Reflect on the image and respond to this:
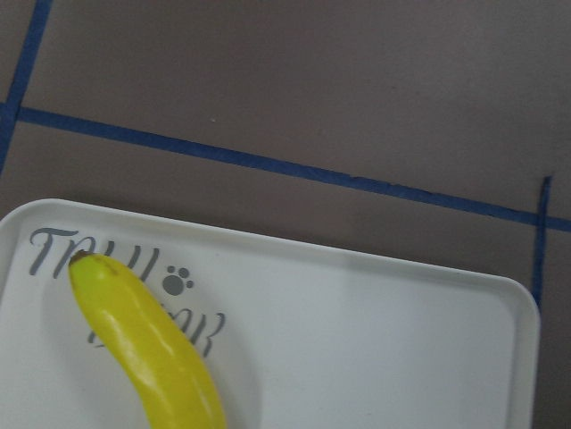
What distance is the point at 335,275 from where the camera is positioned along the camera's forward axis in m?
0.295

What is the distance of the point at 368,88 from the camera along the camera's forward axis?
322 millimetres

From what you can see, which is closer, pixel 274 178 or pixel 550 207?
pixel 274 178

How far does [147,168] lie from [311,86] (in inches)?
5.30

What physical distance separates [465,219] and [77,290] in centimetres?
27.7

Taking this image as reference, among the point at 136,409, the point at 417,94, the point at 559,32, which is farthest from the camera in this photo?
the point at 559,32

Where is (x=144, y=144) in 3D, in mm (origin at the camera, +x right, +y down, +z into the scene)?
(-96, -49, 283)

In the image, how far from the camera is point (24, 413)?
24.5 cm

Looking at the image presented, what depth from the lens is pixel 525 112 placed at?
34.8cm

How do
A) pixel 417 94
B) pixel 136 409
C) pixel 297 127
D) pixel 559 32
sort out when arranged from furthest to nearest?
1. pixel 559 32
2. pixel 417 94
3. pixel 297 127
4. pixel 136 409

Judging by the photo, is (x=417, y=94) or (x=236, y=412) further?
(x=417, y=94)

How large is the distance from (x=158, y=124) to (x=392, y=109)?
17.6 centimetres

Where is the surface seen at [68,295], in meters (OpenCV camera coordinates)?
(-0.136, 0.049, 0.259)

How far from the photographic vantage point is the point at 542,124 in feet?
1.148

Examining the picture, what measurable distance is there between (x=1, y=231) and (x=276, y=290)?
17.4cm

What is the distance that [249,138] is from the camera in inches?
11.73

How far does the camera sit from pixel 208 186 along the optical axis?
0.943 feet

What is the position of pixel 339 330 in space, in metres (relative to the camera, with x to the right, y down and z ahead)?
(0.037, 0.079, 0.290)

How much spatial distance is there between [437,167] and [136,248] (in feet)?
0.757

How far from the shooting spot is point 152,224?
10.66 inches

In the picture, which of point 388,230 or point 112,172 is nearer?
point 112,172

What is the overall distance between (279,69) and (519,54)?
0.696 feet

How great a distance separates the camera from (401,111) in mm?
325
